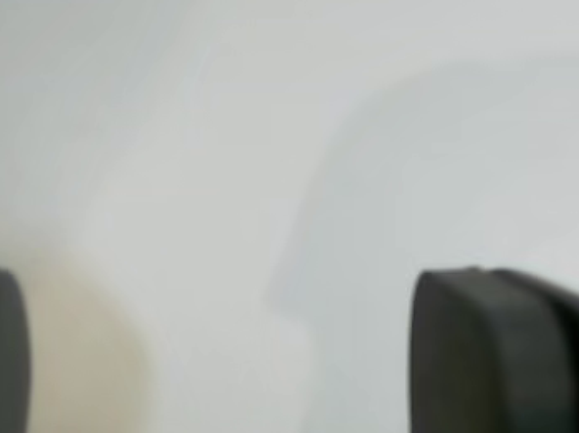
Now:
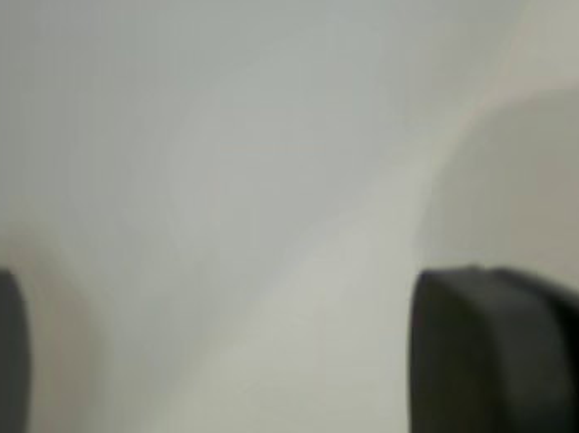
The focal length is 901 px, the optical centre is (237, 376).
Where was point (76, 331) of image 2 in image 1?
out of view
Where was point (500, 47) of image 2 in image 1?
out of view
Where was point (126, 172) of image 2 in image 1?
out of view
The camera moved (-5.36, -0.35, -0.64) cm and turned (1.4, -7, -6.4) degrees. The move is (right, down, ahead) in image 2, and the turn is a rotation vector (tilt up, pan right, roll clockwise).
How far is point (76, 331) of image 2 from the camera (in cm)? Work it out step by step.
Same point in image 1: out of view, so can't triangulate
Estimated depth ≈ 18.3 cm
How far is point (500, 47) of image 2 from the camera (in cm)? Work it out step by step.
Same point in image 1: out of view, so can't triangulate
Estimated depth ≈ 18.4 cm
